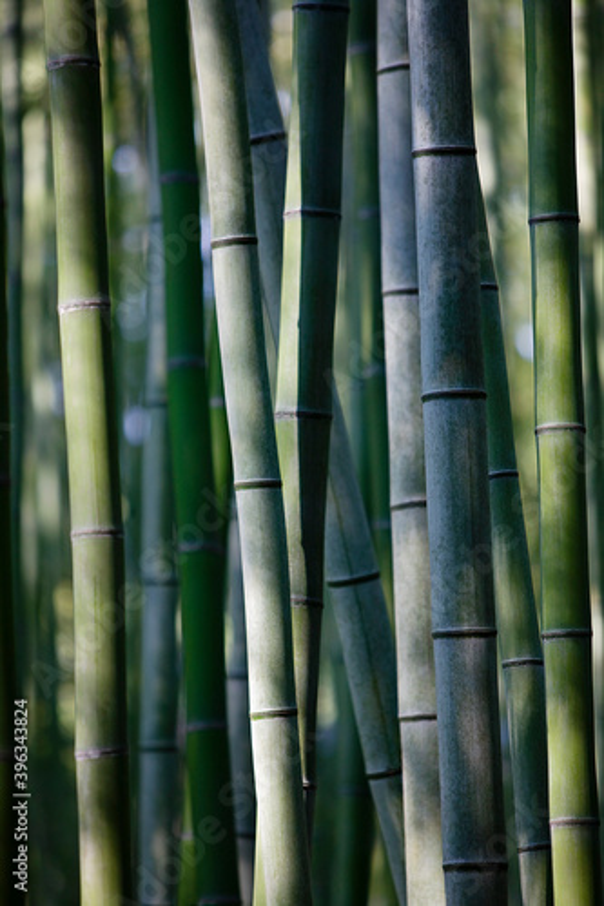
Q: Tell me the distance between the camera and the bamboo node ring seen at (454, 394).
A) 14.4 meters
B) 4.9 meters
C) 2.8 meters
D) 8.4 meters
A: C) 2.8 meters
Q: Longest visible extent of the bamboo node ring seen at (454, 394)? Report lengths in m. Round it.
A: 0.1 meters.
